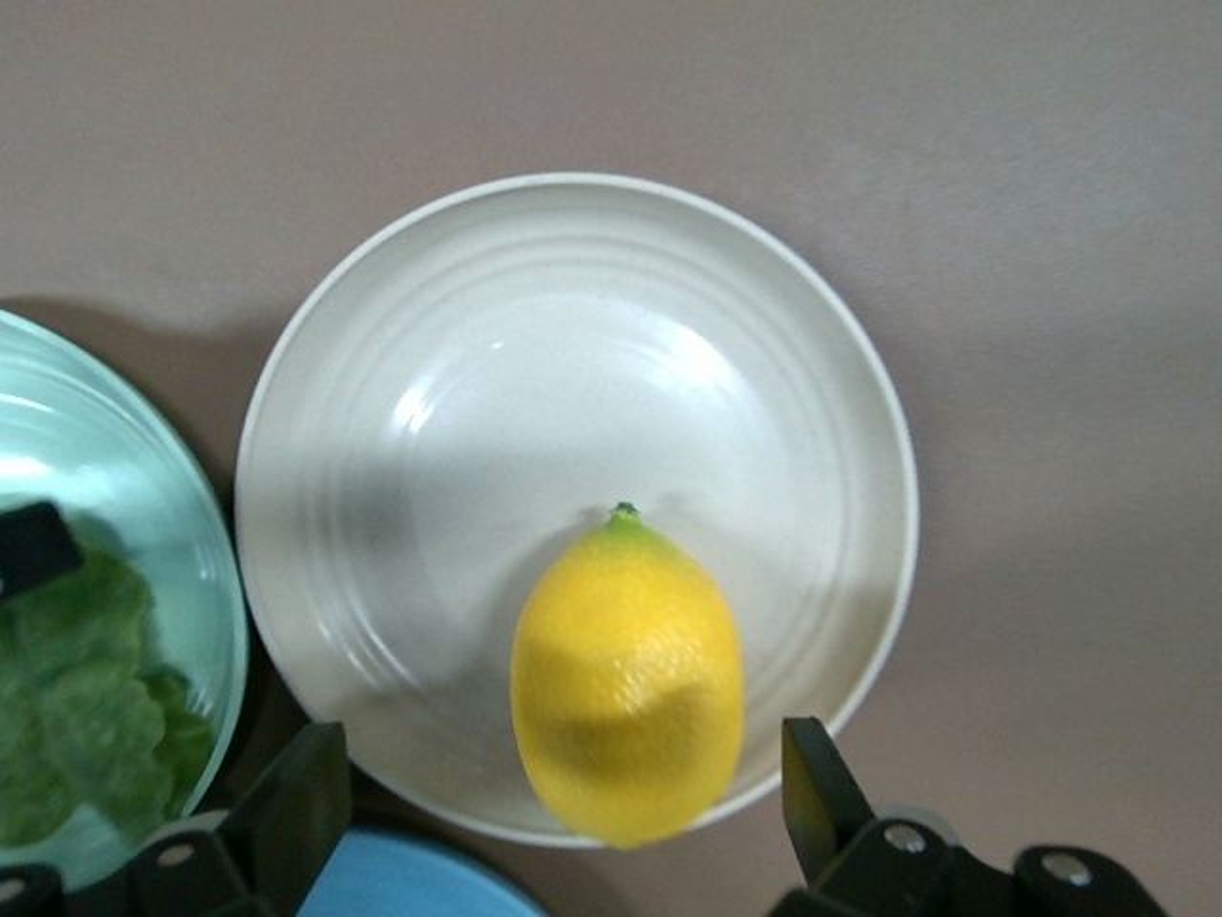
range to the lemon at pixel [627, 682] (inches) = 6.8
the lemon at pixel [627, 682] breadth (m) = 0.068
